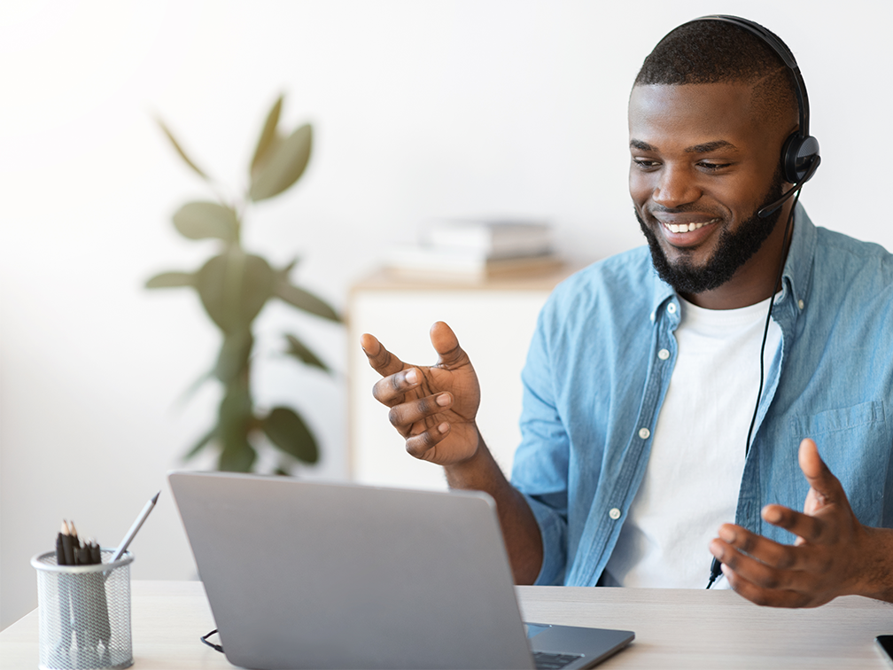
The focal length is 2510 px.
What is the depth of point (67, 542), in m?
2.614
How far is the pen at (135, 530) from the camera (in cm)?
263.8
